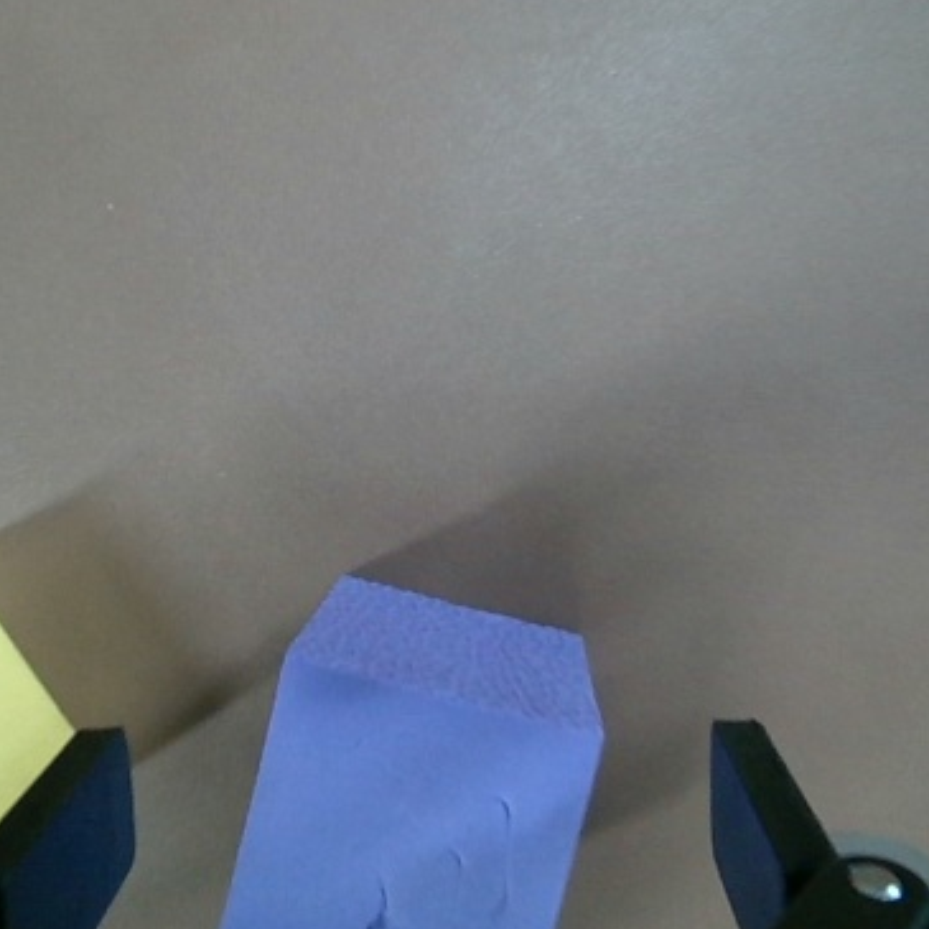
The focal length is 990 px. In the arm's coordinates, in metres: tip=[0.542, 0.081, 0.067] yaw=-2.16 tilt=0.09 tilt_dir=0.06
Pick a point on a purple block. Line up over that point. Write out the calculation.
Purple block: at (433, 736)
Where the gripper would land: (431, 707)
Offset right in the picture ≈ 0.000 m
Offset up in the picture ≈ -0.006 m
Picture right, in the arm's axes = (cos(yaw), sin(yaw)) = (cos(-2.16), sin(-2.16)) = (-0.556, -0.831)
Picture up, in the arm's axes = (-sin(yaw), cos(yaw)) = (0.831, -0.556)
Move = offset right · picture right + offset up · picture up = 0.000 · (-0.556, -0.831) + (-0.006) · (0.831, -0.556) = (-0.005, 0.003) m
New position = tip + move = (0.542, 0.081) + (-0.005, 0.003) = (0.537, 0.084) m
Length of the move = √((-0.005)² + 0.003²) = 0.006 m
Lined up to begin with (within 0.02 m)? 0.006 < 0.02, so yes
